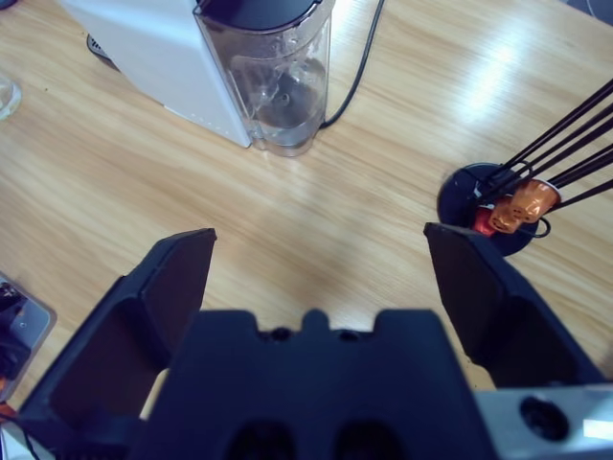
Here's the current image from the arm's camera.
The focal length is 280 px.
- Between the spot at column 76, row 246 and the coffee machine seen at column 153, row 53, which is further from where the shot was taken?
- the spot at column 76, row 246
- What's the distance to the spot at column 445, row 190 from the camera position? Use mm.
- ~325mm
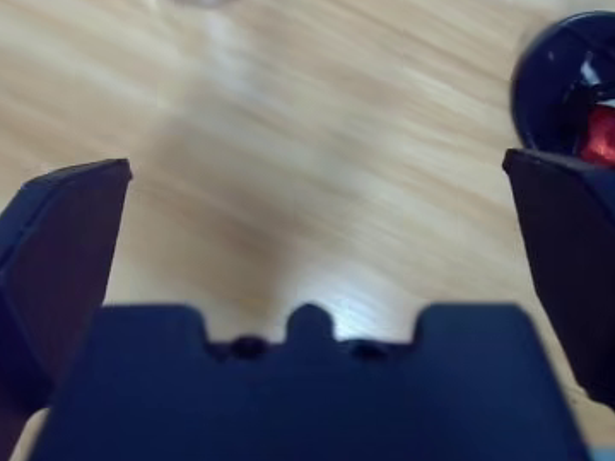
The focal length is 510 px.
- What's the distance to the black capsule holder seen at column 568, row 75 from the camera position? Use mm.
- ~280mm
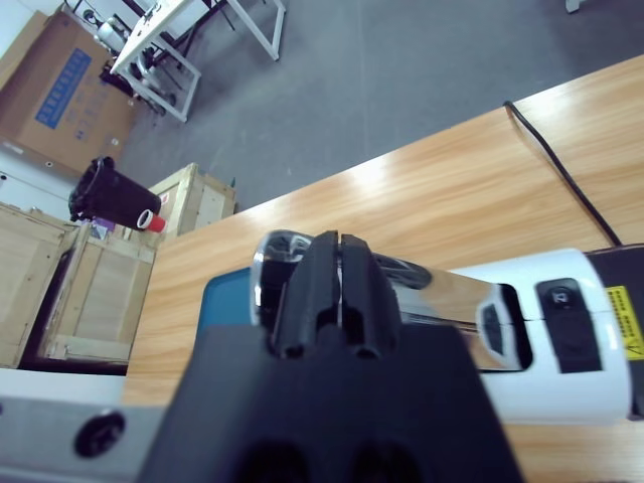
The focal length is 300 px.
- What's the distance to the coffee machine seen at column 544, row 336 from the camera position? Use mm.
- ~154mm
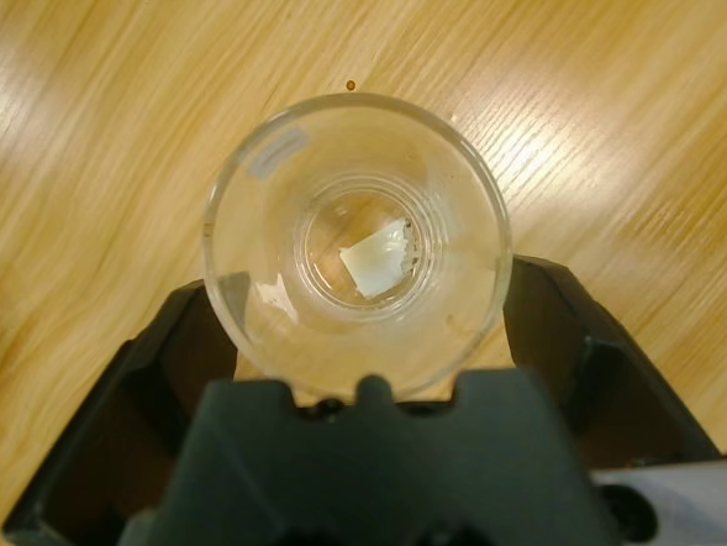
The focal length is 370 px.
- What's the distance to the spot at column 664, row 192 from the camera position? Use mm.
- ~160mm
